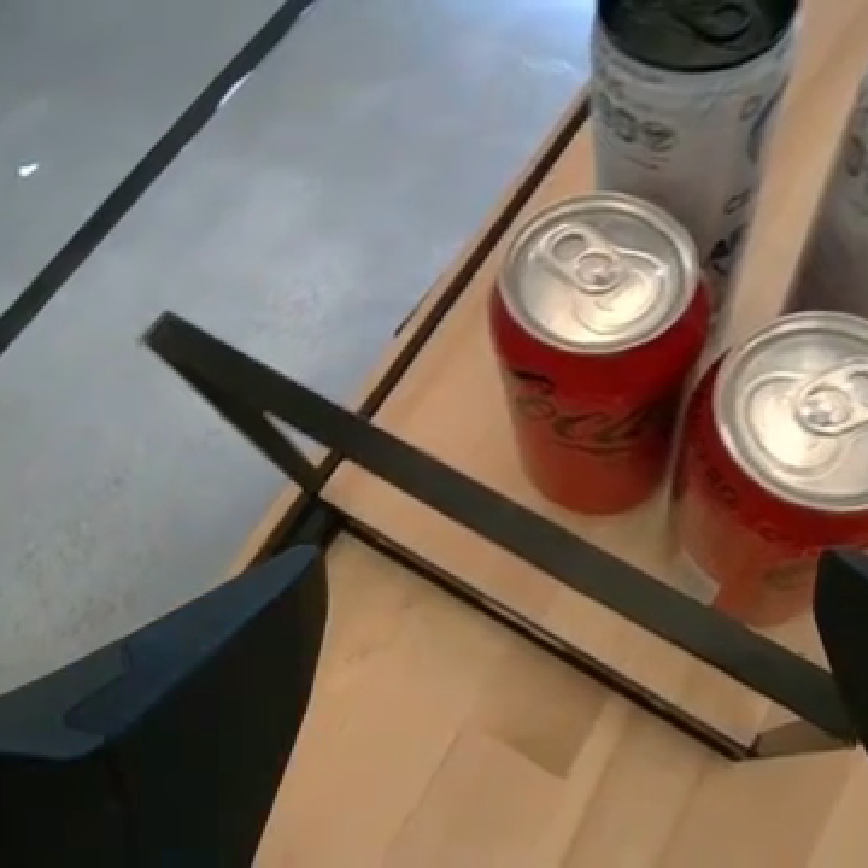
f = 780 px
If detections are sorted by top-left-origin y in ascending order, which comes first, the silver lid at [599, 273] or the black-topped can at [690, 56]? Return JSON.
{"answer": "the black-topped can"}
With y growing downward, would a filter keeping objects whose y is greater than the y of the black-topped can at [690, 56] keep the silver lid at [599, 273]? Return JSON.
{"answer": "yes"}
